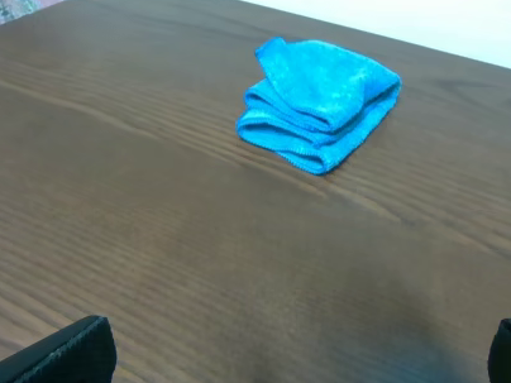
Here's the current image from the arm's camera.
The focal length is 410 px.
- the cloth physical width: 11.4 cm.
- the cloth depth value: 37.3 cm.
